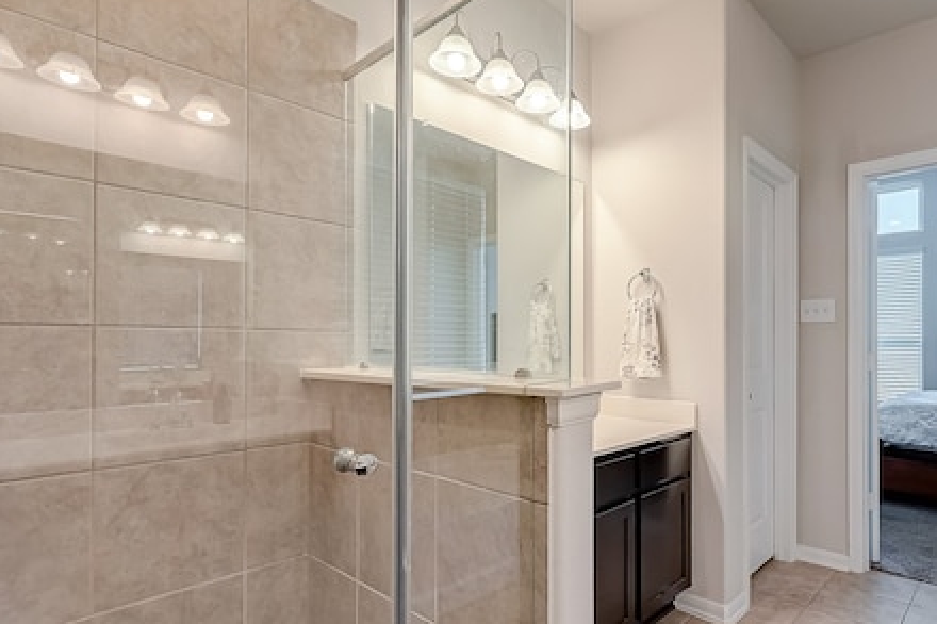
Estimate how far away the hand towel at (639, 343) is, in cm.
258.8
